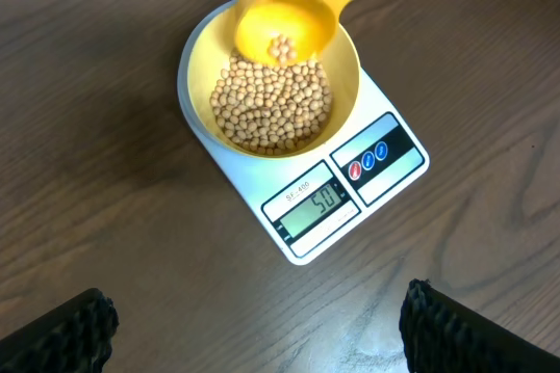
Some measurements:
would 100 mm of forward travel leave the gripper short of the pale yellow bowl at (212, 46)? Yes
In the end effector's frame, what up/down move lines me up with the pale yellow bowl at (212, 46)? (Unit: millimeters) up by 56
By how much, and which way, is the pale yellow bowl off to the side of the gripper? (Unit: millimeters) left by 34
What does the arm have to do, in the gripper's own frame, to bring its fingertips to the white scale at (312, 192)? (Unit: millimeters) right by 45, down by 56, forward by 181
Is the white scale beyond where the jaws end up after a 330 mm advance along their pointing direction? No
